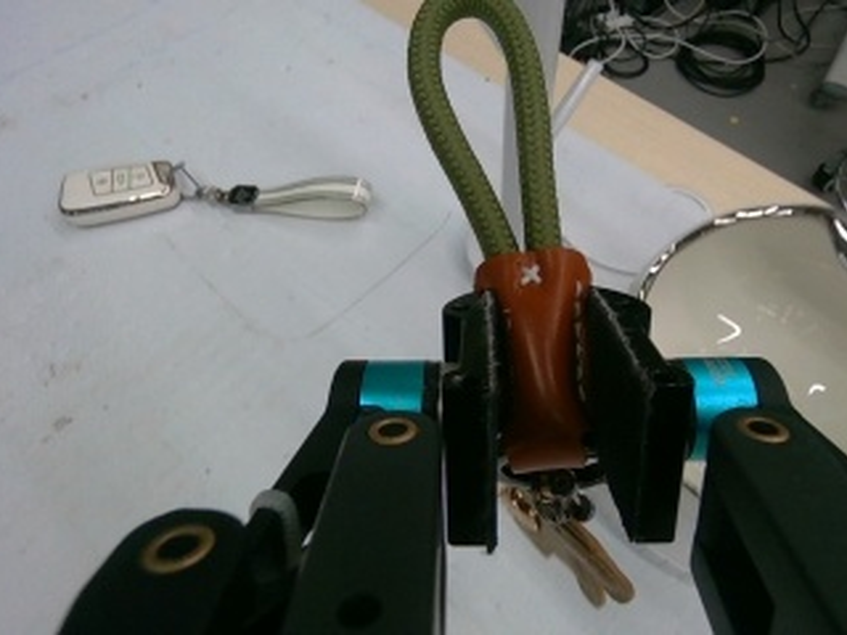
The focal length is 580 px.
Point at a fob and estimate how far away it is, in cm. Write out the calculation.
Pixel: (117, 191)
Endpoints: (61, 202), (176, 183)
Span in pixels = √((176 - 61)² + (202 - 183)²) = 117 px
Physical span ≈ 6.6 cm
Depth = focal length × physical span / span in pixels = 580 × 6.6 / 117 = 32.7 cm
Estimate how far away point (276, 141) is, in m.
0.389
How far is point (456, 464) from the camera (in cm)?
7.4
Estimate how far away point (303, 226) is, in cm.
35.3
